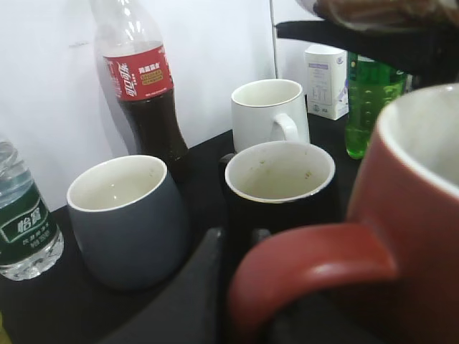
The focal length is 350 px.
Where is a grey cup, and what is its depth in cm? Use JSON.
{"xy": [130, 216], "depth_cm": 25.0}
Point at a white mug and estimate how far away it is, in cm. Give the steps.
Location: (269, 110)
Edge pixels: (232, 118), (305, 108)
Span in pixels = √((305 - 232)² + (118 - 108)²) = 74 px
Actual span ≈ 8.0 cm
Depth = focal length × actual span / span in pixels = 350 × 8.0 / 74 = 37.8 cm
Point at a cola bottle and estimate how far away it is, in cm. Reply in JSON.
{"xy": [147, 94], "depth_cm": 34.7}
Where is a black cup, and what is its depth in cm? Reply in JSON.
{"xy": [280, 180], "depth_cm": 29.7}
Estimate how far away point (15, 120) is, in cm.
35.0
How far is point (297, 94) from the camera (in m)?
0.39
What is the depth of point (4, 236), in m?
0.28
